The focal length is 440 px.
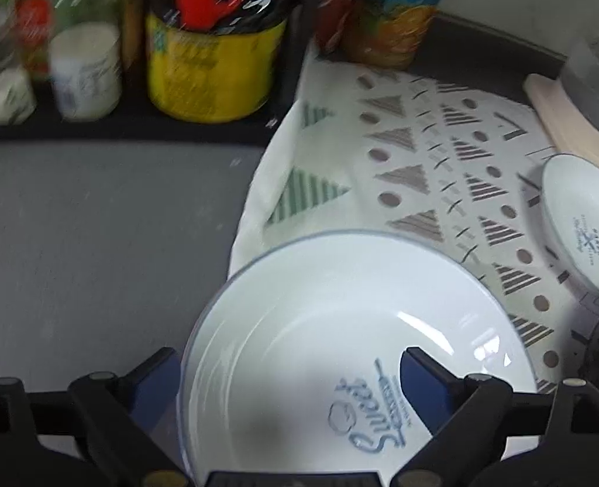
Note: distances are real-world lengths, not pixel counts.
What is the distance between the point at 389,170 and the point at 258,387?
200 mm

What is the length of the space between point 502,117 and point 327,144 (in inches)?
8.54

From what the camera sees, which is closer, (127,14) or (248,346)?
(248,346)

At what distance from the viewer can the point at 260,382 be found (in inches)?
8.75

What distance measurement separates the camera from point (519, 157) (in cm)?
38.9

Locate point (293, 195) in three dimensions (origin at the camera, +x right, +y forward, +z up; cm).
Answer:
(-0.4, 30.4, 3.4)

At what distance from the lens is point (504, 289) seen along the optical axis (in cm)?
30.0

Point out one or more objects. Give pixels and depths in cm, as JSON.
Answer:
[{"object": "big plate", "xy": [343, 346], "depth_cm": 24.5}, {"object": "grey counter", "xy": [22, 259], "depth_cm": 24.1}, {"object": "patterned cloth", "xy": [419, 165], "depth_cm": 34.7}]

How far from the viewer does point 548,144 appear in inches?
16.46

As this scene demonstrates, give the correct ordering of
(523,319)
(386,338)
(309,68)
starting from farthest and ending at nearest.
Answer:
(309,68) > (523,319) > (386,338)

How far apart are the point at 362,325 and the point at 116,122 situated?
0.22 metres

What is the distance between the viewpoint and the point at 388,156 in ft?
1.13

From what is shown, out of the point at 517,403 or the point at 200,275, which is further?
the point at 200,275

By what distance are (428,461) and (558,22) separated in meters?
0.59

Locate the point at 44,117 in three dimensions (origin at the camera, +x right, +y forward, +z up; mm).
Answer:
(-189, 275, 94)

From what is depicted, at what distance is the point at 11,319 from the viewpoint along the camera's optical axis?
0.22 meters

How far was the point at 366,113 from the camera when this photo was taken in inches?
14.54

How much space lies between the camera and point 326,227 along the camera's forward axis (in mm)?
295
